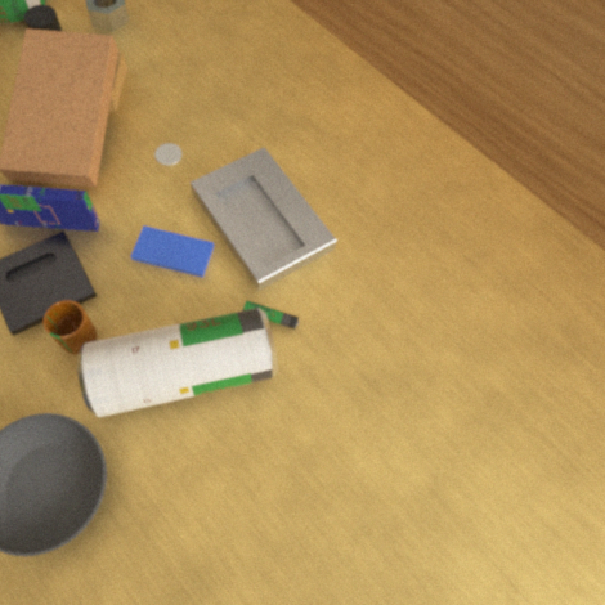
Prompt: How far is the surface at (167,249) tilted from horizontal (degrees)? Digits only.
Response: 0

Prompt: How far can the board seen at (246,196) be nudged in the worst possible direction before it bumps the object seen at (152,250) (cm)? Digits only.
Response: 1.0

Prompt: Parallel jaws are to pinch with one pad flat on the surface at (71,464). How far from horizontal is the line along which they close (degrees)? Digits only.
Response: 90

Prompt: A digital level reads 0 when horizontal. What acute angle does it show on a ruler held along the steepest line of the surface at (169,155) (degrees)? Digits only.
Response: 0

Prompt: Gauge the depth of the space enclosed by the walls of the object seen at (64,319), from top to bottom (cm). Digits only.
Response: 3.3

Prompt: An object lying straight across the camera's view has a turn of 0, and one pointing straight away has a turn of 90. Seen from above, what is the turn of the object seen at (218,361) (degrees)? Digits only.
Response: 15

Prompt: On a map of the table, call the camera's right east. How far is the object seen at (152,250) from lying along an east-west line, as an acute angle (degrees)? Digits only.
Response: 13

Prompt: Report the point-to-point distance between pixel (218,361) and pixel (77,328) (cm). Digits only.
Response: 13.0

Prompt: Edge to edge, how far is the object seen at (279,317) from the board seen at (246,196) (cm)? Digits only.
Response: 1.4

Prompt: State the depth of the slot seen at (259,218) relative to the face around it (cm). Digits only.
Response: 0.7

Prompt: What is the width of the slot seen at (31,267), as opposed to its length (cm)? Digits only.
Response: 1.2

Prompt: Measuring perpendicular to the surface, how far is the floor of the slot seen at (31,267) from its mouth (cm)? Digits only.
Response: 0.6

